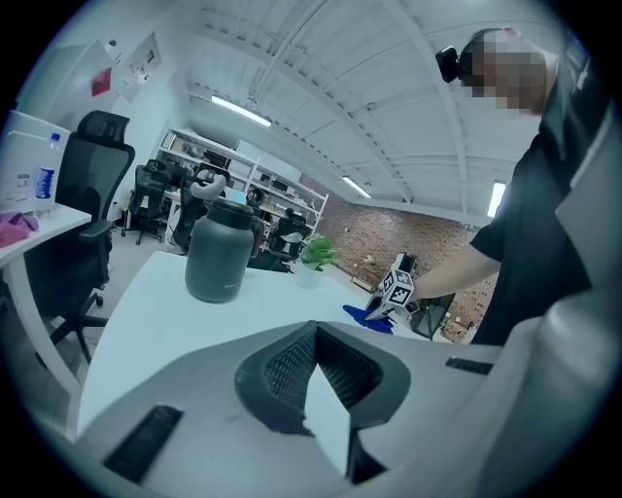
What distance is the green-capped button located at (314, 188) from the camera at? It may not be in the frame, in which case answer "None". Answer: None
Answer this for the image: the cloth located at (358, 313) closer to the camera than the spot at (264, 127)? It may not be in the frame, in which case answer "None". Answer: yes
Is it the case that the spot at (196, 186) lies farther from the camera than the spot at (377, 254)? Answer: no
